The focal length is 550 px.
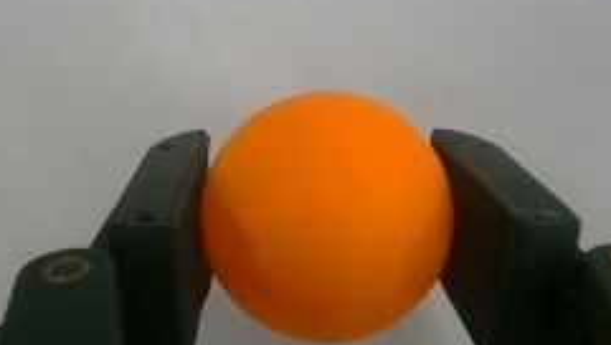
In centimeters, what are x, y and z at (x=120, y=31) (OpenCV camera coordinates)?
(-5.2, -4.0, 15.4)

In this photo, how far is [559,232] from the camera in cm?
7.7

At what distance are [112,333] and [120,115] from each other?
100 mm

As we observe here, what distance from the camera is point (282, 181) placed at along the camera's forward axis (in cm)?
8.8

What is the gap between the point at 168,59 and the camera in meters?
0.15

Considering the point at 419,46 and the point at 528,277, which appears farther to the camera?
the point at 419,46

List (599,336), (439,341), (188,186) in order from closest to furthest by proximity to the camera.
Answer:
1. (599,336)
2. (188,186)
3. (439,341)

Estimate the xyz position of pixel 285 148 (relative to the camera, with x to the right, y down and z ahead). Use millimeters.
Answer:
(-3, -4, 90)

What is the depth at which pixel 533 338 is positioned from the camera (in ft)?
0.27

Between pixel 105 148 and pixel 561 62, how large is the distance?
126 millimetres

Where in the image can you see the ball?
(325, 216)

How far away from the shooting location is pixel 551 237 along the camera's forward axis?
77mm

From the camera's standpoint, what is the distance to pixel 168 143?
106 millimetres

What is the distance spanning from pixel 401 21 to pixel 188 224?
9.5cm

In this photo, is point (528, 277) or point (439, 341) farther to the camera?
point (439, 341)

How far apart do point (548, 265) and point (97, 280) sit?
0.203 ft

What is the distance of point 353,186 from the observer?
86 millimetres

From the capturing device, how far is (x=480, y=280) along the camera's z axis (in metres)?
0.09
